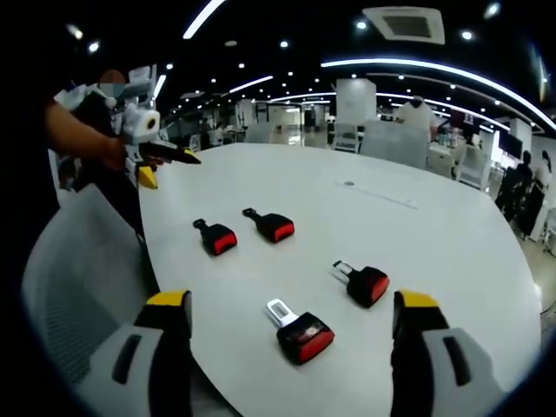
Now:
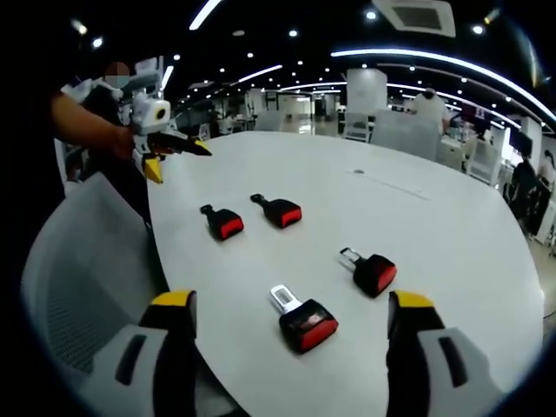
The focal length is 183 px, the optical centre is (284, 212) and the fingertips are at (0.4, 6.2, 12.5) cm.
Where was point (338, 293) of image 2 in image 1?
[332, 305]
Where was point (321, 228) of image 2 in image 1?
[313, 242]
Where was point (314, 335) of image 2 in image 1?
[311, 347]
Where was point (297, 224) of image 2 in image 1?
[290, 238]
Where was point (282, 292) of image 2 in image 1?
[278, 306]
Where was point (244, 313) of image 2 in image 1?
[241, 327]
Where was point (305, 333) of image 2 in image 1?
[303, 345]
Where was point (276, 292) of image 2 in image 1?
[272, 306]
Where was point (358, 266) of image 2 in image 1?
[351, 278]
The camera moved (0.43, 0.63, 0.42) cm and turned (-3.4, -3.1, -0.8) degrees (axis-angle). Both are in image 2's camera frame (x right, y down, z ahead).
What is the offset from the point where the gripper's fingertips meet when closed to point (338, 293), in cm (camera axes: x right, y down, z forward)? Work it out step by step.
In image 1: (332, 305)
Lens distortion: too large to triangulate
Depth by eye ≈ 20.8 cm
Right of the camera ≈ 6.8 cm
Down from the camera ≈ 10.1 cm
Offset = (right, down, depth) - fingertips = (6.8, 10.1, 20.8) - (0.4, 6.2, 12.5) = (6.4, 3.9, 8.3) cm
Between the fingers? no
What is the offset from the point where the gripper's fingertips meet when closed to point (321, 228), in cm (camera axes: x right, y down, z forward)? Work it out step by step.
In image 1: (313, 242)
Lens distortion: small
Corrected for the turn = (313, 242) rotated by (3.4, 3.1, 0.8) degrees = (323, 232)
Parallax in y = 232 - 228 = 4 px, too small to triangulate
Depth by eye ≈ 32.4 cm
Right of the camera = (x - centre x) · depth / focal length = (321 - 284) · 32.4 / 183 = 6.6 cm
Down from the camera = (y - centre y) · depth / focal length = (228 - 212) · 32.4 / 183 = 2.8 cm
Offset = (right, down, depth) - fingertips = (6.6, 2.8, 32.4) - (0.4, 6.2, 12.5) = (6.2, -3.4, 19.9) cm
Between the fingers? no
